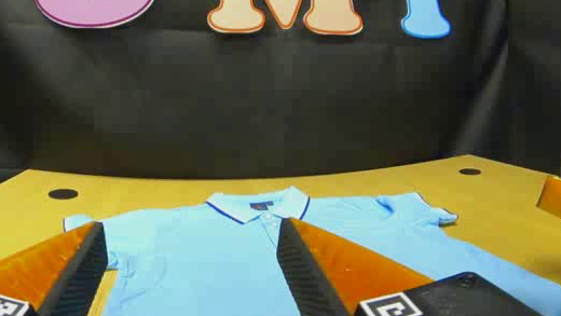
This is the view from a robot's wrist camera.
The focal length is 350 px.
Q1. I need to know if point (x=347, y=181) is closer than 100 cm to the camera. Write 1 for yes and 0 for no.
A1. 1

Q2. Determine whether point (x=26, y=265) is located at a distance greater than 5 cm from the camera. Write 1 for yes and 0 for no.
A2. 1

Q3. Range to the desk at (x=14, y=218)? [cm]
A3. About 39.6 cm.

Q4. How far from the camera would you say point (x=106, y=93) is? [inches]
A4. Looks like 23.0 in.

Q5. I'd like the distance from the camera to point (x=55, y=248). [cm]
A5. I'd say 10.6 cm.

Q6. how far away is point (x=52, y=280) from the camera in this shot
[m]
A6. Around 0.086 m.

